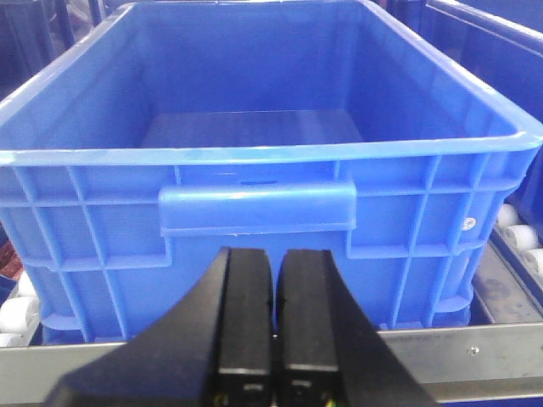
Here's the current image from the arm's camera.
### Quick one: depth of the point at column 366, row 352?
About 3 in from the camera.

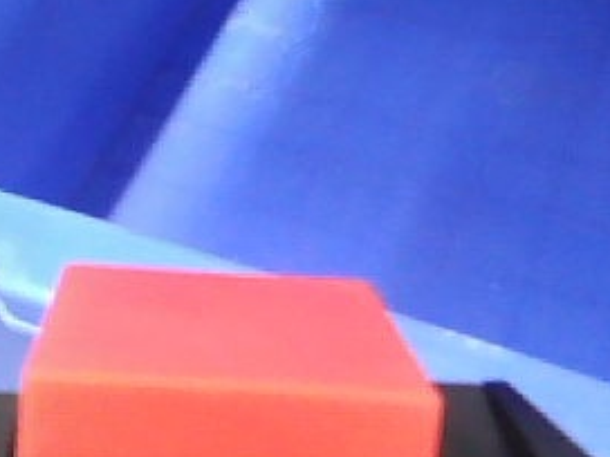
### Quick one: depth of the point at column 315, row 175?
About 18 in from the camera.

